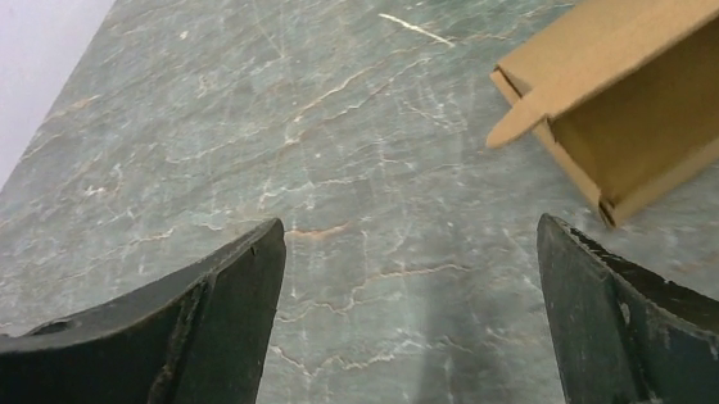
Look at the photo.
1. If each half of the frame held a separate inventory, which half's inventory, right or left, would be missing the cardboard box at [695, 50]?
Left
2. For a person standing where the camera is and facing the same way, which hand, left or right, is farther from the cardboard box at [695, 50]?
Left
